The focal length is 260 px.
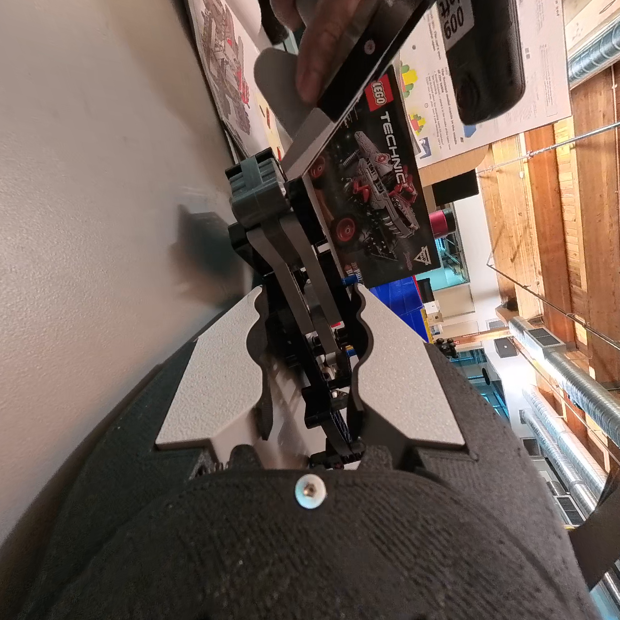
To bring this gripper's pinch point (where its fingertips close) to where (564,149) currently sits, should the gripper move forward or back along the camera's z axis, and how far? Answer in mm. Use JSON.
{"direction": "forward", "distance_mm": 3629}

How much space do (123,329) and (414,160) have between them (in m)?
0.384

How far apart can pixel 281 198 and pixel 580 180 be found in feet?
16.407

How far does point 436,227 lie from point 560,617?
0.636 metres

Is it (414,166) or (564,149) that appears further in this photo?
(564,149)

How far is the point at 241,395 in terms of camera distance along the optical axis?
2.85 inches

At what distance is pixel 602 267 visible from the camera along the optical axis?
140.31 inches

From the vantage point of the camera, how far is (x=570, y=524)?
4519 mm

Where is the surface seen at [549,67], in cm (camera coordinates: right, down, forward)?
(45.4, -45.9, 49.4)

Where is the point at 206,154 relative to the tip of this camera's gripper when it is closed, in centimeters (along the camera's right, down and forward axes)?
(-6.3, -8.0, 0.5)

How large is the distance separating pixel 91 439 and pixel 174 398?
26 mm

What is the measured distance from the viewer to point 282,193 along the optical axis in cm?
10.7

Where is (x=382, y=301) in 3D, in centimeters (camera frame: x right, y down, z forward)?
(14.6, -1.8, 52.7)

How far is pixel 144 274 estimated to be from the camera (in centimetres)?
10.0

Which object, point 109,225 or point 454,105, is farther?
point 454,105

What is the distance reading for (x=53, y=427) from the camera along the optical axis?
0.216 ft

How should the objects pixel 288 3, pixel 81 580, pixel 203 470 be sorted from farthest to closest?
pixel 288 3
pixel 203 470
pixel 81 580

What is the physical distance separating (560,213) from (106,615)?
20.604 feet

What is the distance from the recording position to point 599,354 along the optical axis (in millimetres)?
3968

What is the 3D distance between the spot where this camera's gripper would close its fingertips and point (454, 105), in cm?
52.3

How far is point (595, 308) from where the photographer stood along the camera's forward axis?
378.6 cm

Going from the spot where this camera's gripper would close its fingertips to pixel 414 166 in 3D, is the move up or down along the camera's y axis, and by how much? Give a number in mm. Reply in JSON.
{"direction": "up", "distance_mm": 177}

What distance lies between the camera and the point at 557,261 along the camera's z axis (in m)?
4.603

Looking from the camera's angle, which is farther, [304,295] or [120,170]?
[304,295]

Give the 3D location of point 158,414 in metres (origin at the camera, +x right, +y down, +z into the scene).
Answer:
(-0.039, 0.027, 0.067)

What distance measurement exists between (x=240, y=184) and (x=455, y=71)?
18.8 cm

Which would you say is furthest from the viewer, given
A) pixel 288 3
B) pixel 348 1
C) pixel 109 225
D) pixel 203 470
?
pixel 288 3
